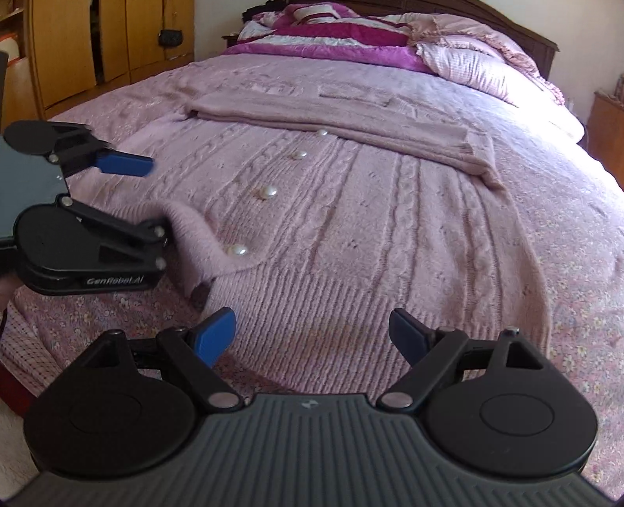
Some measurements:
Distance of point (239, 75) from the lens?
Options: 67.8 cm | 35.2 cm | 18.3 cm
67.8 cm
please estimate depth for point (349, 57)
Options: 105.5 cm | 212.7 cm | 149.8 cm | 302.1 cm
105.5 cm
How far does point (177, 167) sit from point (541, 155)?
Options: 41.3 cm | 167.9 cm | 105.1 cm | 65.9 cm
65.9 cm
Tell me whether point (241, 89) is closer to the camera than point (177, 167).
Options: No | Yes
No
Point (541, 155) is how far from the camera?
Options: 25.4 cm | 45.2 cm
45.2 cm
